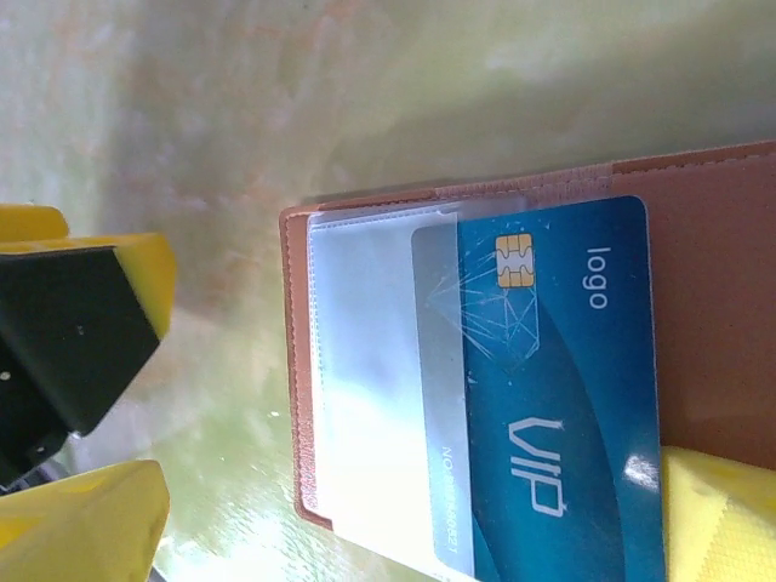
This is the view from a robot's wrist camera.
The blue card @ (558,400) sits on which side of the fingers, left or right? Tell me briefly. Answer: Right, as far as I can tell.
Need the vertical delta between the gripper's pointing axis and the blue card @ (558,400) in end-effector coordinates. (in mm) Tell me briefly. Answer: 13 mm up in the wrist view.
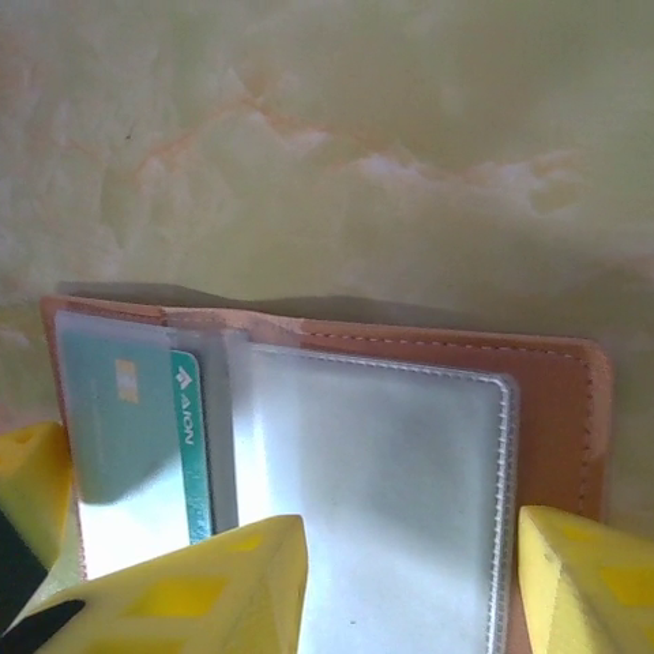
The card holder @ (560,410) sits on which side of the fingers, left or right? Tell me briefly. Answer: Right, as far as I can tell.
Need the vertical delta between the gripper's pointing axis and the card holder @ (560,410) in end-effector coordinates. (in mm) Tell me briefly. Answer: 22 mm up in the wrist view.
